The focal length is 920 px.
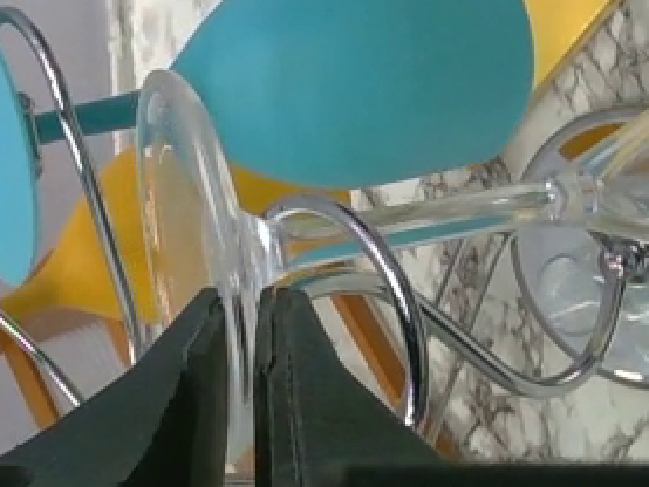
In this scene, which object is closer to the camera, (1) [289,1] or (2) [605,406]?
(1) [289,1]

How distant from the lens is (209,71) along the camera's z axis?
27.2 cm

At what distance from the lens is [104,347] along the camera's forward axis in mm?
671

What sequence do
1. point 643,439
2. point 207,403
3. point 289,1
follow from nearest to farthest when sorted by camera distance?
point 207,403, point 289,1, point 643,439

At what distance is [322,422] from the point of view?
0.295ft

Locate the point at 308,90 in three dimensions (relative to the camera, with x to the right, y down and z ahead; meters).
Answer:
(-0.005, -0.045, 0.267)

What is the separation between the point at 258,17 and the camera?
0.269m

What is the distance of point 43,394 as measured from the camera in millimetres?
615

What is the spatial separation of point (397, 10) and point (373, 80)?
23 mm

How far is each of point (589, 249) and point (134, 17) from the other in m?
0.410

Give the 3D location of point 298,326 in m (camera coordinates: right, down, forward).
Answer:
(-0.004, 0.011, 0.123)

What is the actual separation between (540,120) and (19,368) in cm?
37.5

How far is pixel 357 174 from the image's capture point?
0.958 feet

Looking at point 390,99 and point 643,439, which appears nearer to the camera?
point 390,99

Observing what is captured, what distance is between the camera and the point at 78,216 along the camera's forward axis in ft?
1.080

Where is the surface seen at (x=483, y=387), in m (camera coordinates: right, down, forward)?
(0.095, 0.086, 0.560)

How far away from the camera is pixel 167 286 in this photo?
194mm

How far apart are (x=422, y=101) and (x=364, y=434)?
0.203 metres

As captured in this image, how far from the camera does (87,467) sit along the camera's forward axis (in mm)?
79

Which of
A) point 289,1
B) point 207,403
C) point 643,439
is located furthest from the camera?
point 643,439

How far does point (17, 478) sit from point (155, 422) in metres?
0.018

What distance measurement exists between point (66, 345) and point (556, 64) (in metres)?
0.386

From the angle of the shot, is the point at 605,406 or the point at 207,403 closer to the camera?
the point at 207,403
